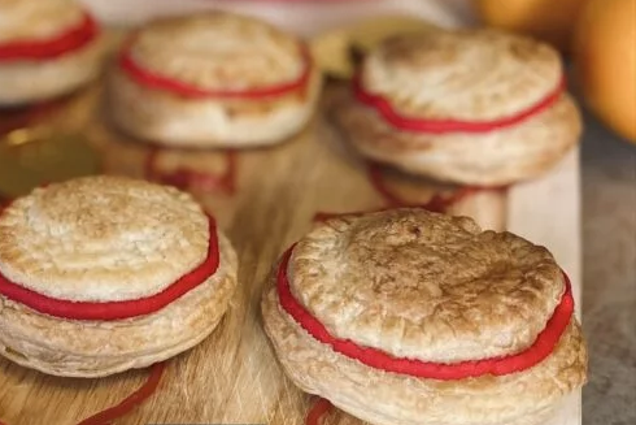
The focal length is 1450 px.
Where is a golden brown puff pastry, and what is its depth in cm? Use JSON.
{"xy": [425, 325], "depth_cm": 37.5}
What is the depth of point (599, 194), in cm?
48.4
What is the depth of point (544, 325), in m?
0.380
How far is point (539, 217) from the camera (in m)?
0.456
